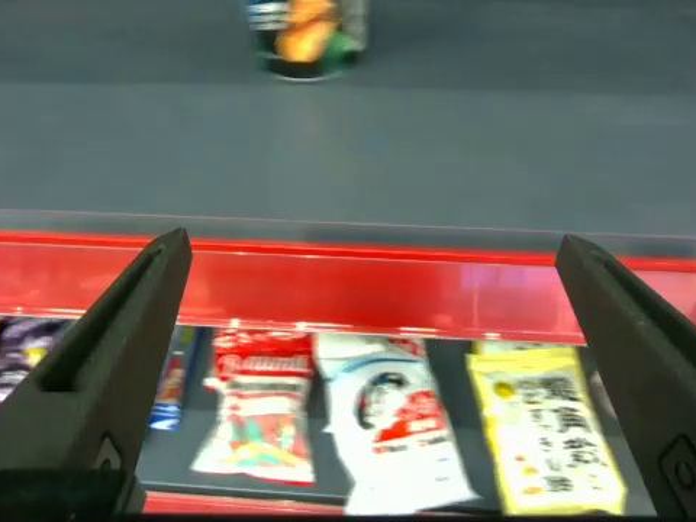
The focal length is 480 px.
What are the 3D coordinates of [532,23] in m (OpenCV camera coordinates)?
(0.117, -0.150, 0.306)

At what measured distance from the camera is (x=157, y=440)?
1.499 ft

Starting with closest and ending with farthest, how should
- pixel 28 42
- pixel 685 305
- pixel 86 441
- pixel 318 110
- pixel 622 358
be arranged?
pixel 86 441 → pixel 622 358 → pixel 685 305 → pixel 318 110 → pixel 28 42

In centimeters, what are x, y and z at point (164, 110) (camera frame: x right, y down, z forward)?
(-9.1, -7.4, 23.6)

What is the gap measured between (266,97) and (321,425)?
0.33 metres

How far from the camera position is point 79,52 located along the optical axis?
0.28 metres

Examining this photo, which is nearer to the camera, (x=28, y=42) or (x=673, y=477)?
(x=673, y=477)

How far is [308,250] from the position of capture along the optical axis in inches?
7.10

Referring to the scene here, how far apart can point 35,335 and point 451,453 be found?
45.9 cm

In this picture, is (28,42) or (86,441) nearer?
(86,441)

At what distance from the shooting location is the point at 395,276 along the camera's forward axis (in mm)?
180

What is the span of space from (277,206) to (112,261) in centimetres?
6.8

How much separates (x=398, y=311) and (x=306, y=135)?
92mm

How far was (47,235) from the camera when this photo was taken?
187 mm

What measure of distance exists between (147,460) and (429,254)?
39.7 centimetres

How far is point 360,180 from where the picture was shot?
0.20m

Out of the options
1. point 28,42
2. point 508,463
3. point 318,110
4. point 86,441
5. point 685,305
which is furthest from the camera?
point 508,463

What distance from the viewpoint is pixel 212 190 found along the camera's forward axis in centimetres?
19.5

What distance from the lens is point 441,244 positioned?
182mm

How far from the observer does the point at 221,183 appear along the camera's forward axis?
0.20 m

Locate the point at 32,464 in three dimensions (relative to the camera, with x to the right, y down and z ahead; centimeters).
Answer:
(-4.3, 2.8, 6.4)

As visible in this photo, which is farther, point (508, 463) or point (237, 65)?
point (508, 463)

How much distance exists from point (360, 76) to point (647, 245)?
0.16 meters
